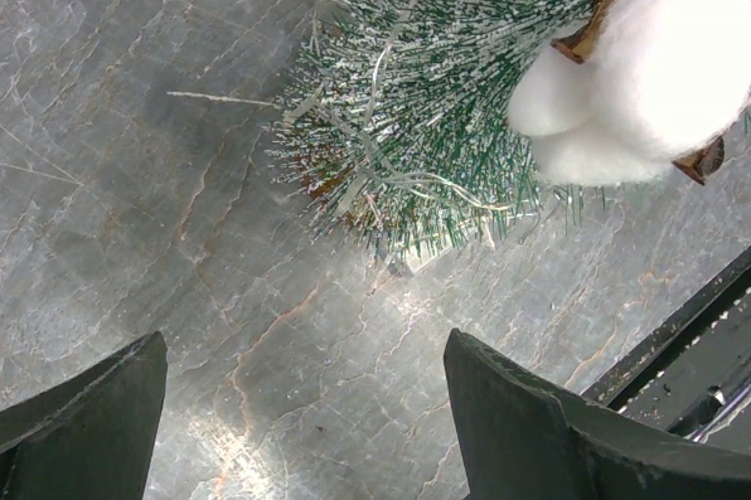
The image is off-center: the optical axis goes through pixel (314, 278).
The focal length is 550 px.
With axes x right, y down, z forward, give the vector in centimetres that goes from the camera to the white cotton ornament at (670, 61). (6.0, -3.7, 9.1)
To reach the cotton boll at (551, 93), what x, y, z offset in centimetres should be added to the fingertip position? Axes are the camera's: x right, y down, z forward. (5.1, -5.7, -3.6)
